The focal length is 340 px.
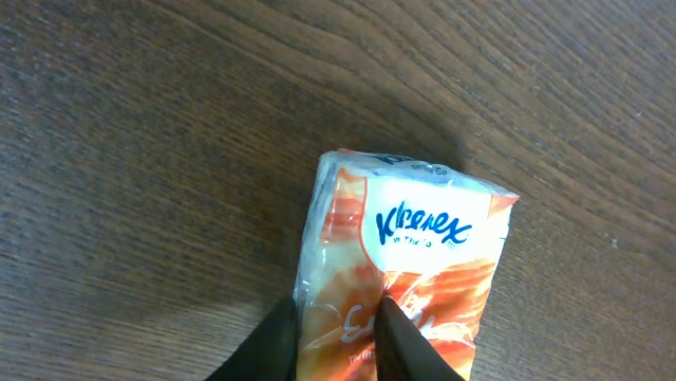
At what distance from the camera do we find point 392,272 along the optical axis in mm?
87

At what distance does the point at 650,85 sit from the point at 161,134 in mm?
177

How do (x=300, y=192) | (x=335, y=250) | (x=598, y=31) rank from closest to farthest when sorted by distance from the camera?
(x=335, y=250), (x=300, y=192), (x=598, y=31)

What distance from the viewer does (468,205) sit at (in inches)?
3.54

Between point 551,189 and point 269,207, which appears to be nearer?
point 269,207

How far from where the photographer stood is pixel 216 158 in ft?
0.314

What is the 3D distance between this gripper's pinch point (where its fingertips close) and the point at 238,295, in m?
0.029

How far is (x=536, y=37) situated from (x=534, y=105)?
0.91 inches

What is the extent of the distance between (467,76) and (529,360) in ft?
0.364

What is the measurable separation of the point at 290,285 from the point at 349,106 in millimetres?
57

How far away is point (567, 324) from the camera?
0.136 m

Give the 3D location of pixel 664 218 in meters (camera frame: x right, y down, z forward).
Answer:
(0.139, 0.012, 0.143)

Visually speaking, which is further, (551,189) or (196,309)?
(551,189)

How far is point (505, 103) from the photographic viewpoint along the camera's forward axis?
0.385ft

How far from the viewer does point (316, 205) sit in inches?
3.48

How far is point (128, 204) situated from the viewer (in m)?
0.091

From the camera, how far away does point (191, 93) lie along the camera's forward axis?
92mm

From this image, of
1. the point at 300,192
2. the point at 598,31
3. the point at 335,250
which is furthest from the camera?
the point at 598,31

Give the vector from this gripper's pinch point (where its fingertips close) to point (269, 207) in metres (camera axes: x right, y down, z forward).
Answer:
(-0.019, -0.029, 0.006)

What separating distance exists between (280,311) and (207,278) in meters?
0.029

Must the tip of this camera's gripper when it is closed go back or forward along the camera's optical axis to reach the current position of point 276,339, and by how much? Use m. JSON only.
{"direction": "back", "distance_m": 0.026}

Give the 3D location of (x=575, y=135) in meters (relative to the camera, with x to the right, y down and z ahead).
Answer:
(0.090, -0.020, 0.127)

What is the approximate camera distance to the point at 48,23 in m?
0.083

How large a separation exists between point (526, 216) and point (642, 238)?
0.061 metres

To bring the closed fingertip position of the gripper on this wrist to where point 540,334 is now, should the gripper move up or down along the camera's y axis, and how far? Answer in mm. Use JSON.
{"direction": "down", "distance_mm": 22}

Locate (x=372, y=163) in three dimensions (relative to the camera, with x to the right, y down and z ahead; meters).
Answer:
(0.010, -0.007, 0.089)

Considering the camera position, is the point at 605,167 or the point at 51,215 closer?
the point at 51,215
